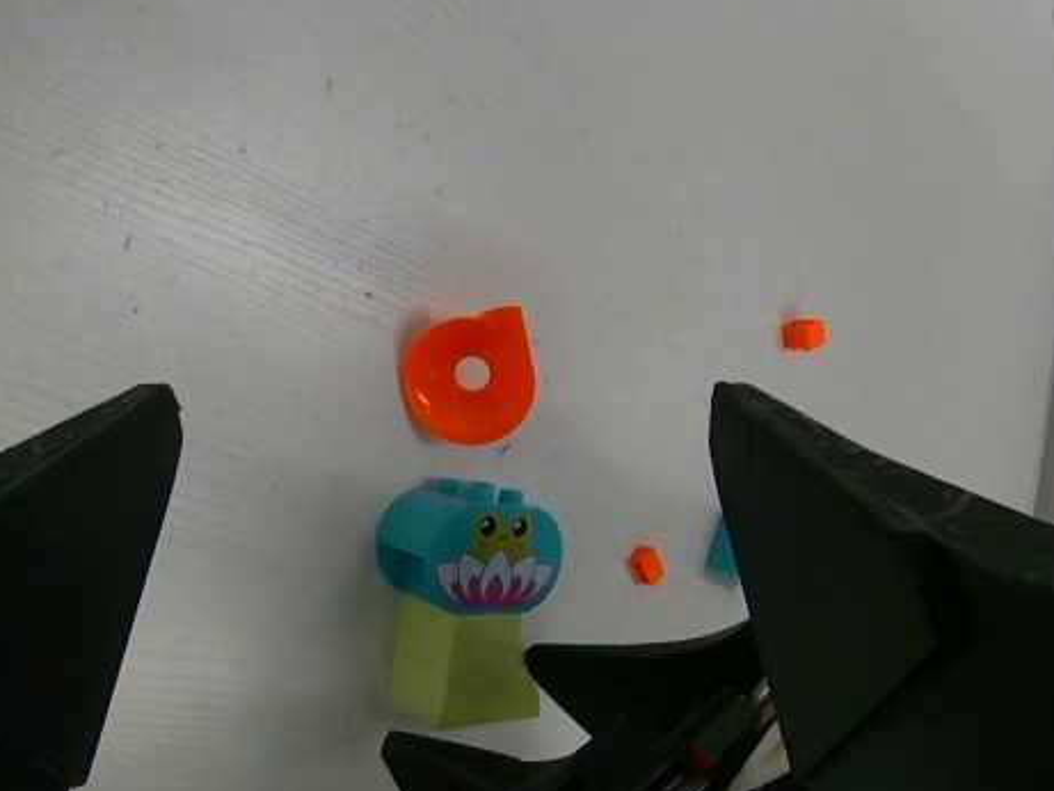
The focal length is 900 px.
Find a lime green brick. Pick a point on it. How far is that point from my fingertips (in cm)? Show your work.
Where the fingertips would meet: pixel (437, 403), depth ≈ 14.9 cm
Lime green brick: pixel (458, 675), depth ≈ 30.3 cm
Forward = object depth - fingertip depth = 30.3 - 14.9 = 15.4 cm
Right of the fingertips ≈ 0.1 cm
Down from the fingertips ≈ 10.9 cm
Straight-line distance = √(forward² + right² + down²) = √(15.4² + 0.1² + 10.9²) = 18.9 cm
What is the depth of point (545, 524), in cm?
32.7
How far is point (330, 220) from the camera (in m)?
0.304
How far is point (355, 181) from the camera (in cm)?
31.0
